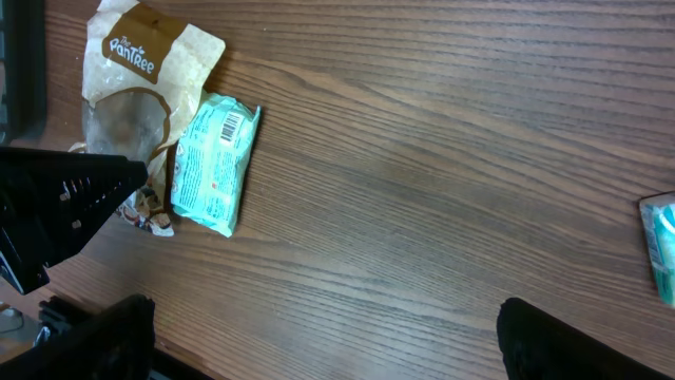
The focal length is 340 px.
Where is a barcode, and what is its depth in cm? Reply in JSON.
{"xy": [233, 120], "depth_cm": 30.2}
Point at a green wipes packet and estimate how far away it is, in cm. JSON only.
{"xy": [216, 138], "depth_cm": 30.9}
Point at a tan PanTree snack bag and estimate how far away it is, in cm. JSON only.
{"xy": [151, 56], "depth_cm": 30.5}
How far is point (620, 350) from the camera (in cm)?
26.1
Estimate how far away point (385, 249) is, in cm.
30.7
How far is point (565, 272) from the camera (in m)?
0.263
